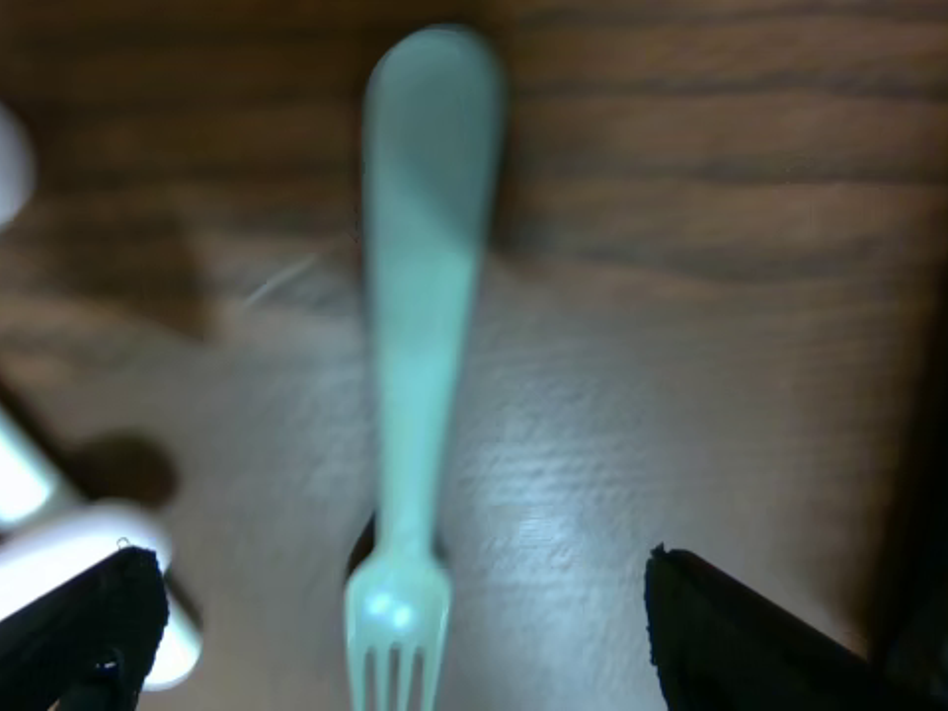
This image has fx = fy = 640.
Operator: To line the tool tip up with the white plastic fork located at (435, 89), do you move up or down in the image? Use a full sentence.
Robot: To be aimed dead at the white plastic fork located at (435, 89), I should move in my camera view up.
